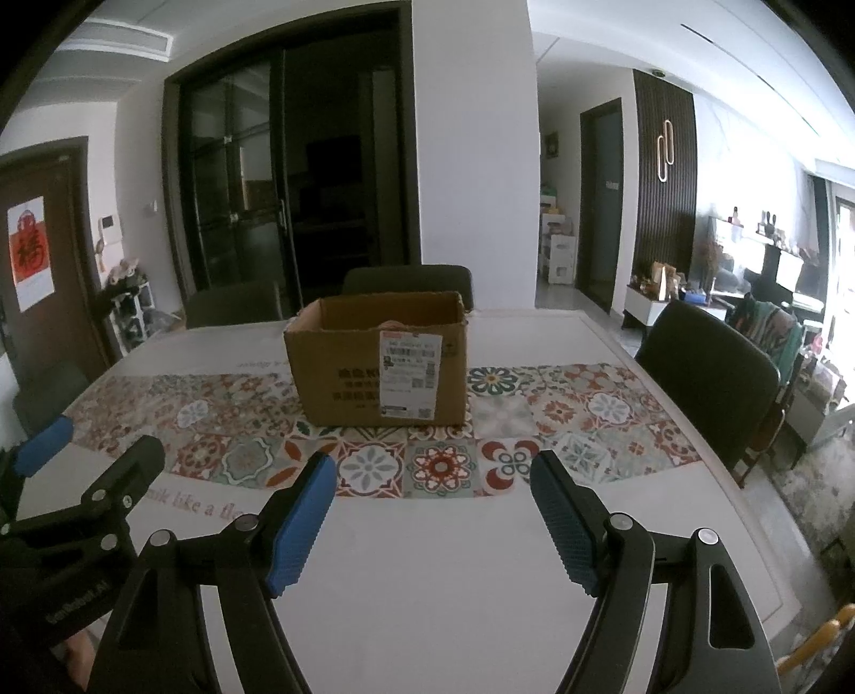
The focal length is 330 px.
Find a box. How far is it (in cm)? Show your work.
Pixel: (334, 343)
Opposite edges: (289, 361), (466, 358)
Size in pixels = √((466 − 289)² + (361 − 358)²) = 177 px
Real size ≈ 23.1 cm
Depth = focal length × real size / size in pixels = 330 × 23.1 / 177 = 43.1 cm
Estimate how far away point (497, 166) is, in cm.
135.2
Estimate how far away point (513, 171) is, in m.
1.363
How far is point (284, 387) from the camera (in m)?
0.568
